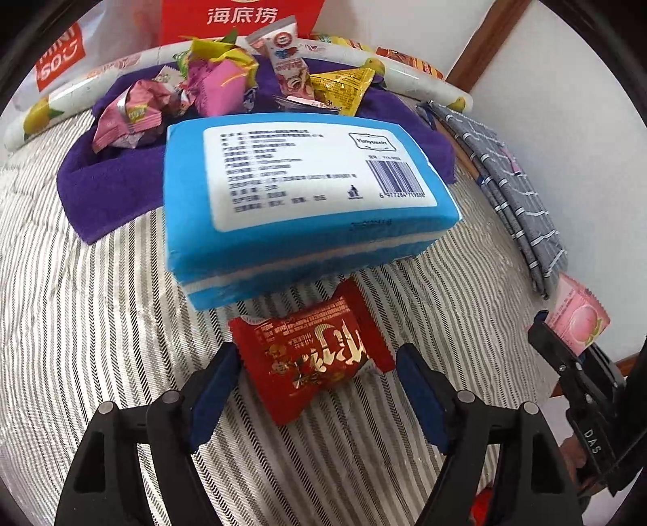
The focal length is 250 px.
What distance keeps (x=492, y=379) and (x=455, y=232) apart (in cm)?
14.0

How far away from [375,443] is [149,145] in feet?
0.89

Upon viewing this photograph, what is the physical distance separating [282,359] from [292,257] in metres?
0.04

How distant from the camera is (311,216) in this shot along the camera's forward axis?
93 mm

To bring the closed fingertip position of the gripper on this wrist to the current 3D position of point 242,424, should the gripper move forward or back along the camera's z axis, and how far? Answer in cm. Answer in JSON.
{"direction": "back", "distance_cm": 2.5}

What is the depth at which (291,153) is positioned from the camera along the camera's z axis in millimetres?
102

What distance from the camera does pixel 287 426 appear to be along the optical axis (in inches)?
4.37

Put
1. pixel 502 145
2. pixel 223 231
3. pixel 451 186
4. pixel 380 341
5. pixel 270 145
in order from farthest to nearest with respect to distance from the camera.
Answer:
pixel 502 145 → pixel 451 186 → pixel 380 341 → pixel 270 145 → pixel 223 231

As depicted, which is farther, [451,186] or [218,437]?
[451,186]

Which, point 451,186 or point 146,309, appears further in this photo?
point 451,186

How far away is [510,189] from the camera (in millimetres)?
230

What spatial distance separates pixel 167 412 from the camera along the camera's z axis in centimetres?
6.1

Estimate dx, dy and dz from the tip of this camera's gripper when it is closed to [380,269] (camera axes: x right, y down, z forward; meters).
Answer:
(0.043, -0.043, 0.037)

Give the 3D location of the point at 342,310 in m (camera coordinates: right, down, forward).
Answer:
(0.012, 0.014, 0.121)

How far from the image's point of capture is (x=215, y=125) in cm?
9.9

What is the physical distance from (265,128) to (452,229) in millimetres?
189

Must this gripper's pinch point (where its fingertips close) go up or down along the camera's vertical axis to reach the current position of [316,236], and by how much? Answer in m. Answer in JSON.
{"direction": "up", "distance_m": 0.052}

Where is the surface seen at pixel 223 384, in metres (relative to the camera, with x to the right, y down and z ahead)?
(-0.039, 0.042, 0.090)

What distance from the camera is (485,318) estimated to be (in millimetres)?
181

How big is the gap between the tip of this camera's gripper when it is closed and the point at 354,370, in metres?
0.03

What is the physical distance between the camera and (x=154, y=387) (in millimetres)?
98

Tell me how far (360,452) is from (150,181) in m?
0.20

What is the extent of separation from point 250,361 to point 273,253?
5.0 cm

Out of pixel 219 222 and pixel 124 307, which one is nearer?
pixel 219 222

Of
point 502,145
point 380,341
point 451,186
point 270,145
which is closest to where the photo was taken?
point 270,145

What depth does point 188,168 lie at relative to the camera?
3.35 inches

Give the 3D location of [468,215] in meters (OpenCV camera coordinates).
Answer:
(0.164, -0.073, 0.232)
